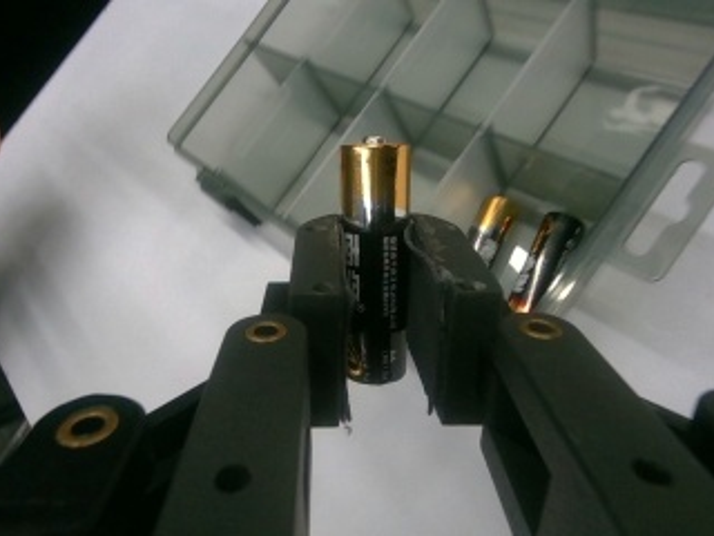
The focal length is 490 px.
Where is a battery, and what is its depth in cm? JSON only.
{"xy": [375, 161], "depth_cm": 8.2}
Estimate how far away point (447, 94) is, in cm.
22.0
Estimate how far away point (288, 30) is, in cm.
24.7
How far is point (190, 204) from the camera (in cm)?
27.8
